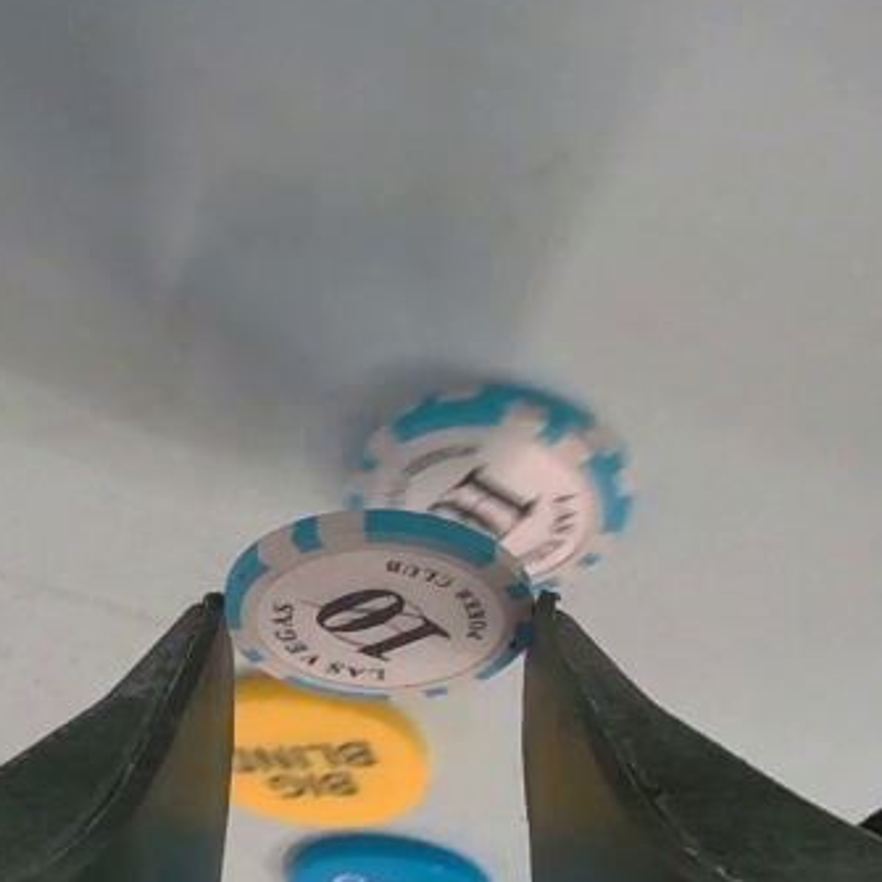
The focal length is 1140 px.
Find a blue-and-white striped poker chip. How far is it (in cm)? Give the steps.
Location: (372, 596)
Edge pixels: (225, 604), (533, 604)
Span in pixels = 533 - 225 = 308 px
Physical span: about 3.9 cm
Distance = focal length * physical span / span in pixels = 1140 * 3.9 / 308 = 14.4 cm
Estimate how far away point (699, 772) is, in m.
0.092
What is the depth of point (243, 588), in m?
0.142
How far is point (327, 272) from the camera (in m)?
0.146
